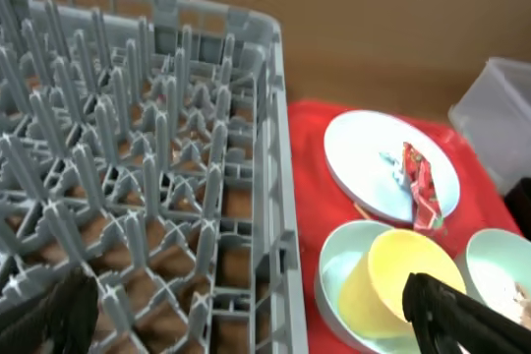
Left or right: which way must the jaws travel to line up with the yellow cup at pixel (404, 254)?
right
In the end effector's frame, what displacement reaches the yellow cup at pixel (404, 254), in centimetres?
12.8 centimeters right, 10.3 centimeters down, 14.2 centimeters forward
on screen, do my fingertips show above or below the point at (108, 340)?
above
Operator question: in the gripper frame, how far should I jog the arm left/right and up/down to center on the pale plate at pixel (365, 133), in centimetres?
16.0 centimeters right, 7.1 centimeters down
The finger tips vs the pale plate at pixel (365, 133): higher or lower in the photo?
lower
